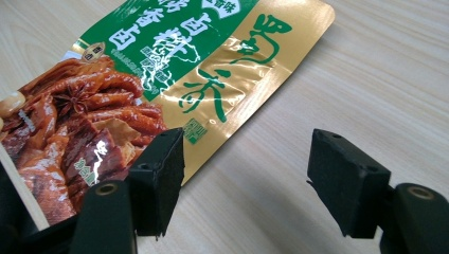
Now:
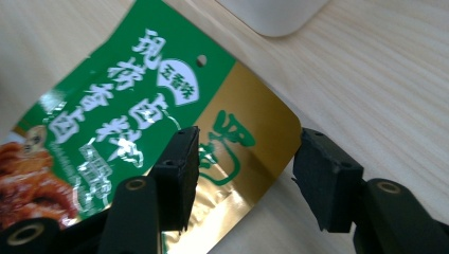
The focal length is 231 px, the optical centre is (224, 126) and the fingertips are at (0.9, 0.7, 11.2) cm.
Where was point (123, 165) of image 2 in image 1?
[178, 61]
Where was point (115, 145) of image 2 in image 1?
[171, 46]
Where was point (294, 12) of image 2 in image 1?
out of view
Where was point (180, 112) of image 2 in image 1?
[223, 24]
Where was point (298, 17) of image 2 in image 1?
out of view
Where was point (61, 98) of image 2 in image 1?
[118, 21]
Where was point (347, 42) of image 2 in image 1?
out of view
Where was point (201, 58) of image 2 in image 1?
out of view
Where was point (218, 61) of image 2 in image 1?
out of view
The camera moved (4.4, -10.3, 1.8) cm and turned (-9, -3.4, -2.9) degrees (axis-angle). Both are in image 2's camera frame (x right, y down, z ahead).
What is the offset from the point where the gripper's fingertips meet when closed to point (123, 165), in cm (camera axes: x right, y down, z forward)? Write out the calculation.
Same point in image 1: (178, 61)
Lens distortion: small
Corrected for the turn = (178, 61) rotated by (9, 3.4, 2.9) degrees = (194, 18)
Parallax in y = 18 − 165 = -147 px
Pixels from centre = 18 − 126 = -108 px
Depth = (focal length × move down − pixels from centre × move ahead) / parallax = (231 × (-10.3) − (-108) × 1.8) / (-147) = (-2379.3 − (-194.4)) / (-147) = -2184.9 / (-147) = 14.9 cm
Right of the camera = (x − centre x) × depth / focal length = (123 − 224) × 14.9 / 231 = -6.5 cm
Down from the camera = (y − centre y) × depth / focal length = (165 − 126) × 14.9 / 231 = 2.5 cm
Offset = (right, down, depth) − fingertips = (-6.5, 2.5, 14.9) − (0.9, 0.7, 11.2) = (-7.4, 1.8, 3.7) cm
Between the fingers? no
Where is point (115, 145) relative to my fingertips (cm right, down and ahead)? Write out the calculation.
Same point in image 1: (171, 46)
Lens distortion: small
Corrected for the turn = (171, 46) rotated by (9, 3.4, 2.9) degrees = (187, 1)
Parallax in y = 1 − 145 = -144 px
Pixels from centre = 1 − 126 = -125 px
Depth = (focal length × move down − pixels from centre × move ahead) / parallax = (231 × (-10.3) − (-125) × 1.8) / (-144) = (-2379.3 − (-225)) / (-144) = -2154.3 / (-144) = 15.0 cm
Right of the camera = (x − centre x) × depth / focal length = (115 − 224) × 15.0 / 231 = -7.1 cm
Down from the camera = (y − centre y) × depth / focal length = (145 − 126) × 15.0 / 231 = 1.2 cm
Offset = (right, down, depth) − fingertips = (-7.1, 1.2, 15.0) − (0.9, 0.7, 11.2) = (-8.0, 0.5, 3.8) cm
Between the fingers? no
